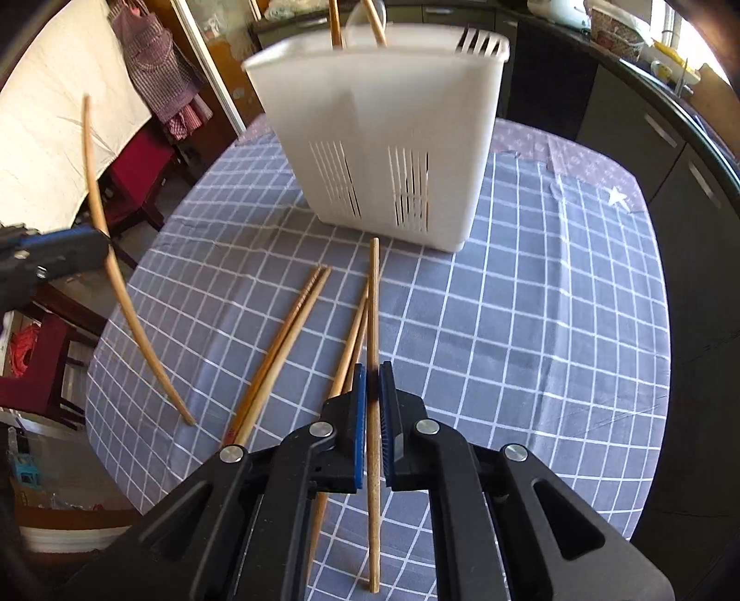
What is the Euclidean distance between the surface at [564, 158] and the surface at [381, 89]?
Best guess: 281 millimetres.
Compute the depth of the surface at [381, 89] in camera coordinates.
The depth is 107 millimetres.
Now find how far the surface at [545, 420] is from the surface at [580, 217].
Approximately 196 millimetres.
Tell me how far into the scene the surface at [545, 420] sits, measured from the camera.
Looks like 154 millimetres.
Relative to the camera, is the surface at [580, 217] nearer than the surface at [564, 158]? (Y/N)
Y.
